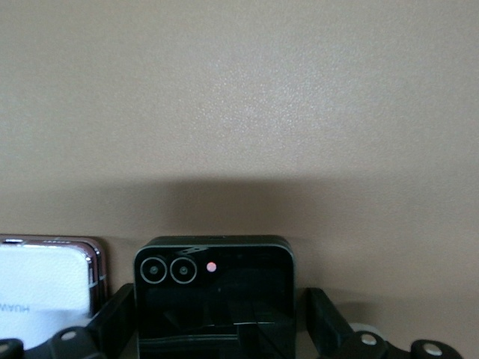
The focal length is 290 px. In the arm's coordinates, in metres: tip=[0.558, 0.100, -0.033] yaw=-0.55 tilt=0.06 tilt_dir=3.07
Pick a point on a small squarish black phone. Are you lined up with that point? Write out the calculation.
Small squarish black phone: at (215, 295)
Spot straight below the gripper: (223, 292)
Offset right in the image ≈ 0.002 m
Offset up in the image ≈ 0.018 m
Image right, in the arm's axes = (cos(yaw), sin(yaw)) = (cos(-0.55), sin(-0.55)) = (0.853, -0.523)
Image up, in the arm's axes = (-sin(yaw), cos(yaw)) = (0.523, 0.853)
Move = offset right * image right + offset up * image up = 0.002 * (0.853, -0.523) + 0.018 * (0.523, 0.853) = (0.011, 0.014) m
New position = tip + move = (0.558, 0.100) + (0.011, 0.014) = (0.569, 0.114) m
Distance to move = sqrt(0.011^2 + 0.014^2) = 0.018 m
Lined up (within 0.02 m)? 0.018 < 0.02, so yes
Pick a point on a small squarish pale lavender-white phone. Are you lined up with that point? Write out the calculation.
Small squarish pale lavender-white phone: at (44, 284)
Spot straight below the gripper: (223, 292)
Offset right in the image ≈ -0.075 m
Offset up in the image ≈ 0.022 m
Image right, in the arm's axes = (cos(yaw), sin(yaw)) = (cos(-0.55), sin(-0.55)) = (0.853, -0.523)
Image up, in the arm's axes = (-sin(yaw), cos(yaw)) = (0.523, 0.853)
Move = offset right * image right + offset up * image up = -0.075 * (0.853, -0.523) + 0.022 * (0.523, 0.853) = (-0.052, 0.058) m
New position = tip + move = (0.558, 0.100) + (-0.052, 0.058) = (0.506, 0.158) m
Distance to move = sqrt((-0.052)^2 + 0.058^2) = 0.078 m
Lined up (within 0.02 m)? 0.078 >= 0.02, so no
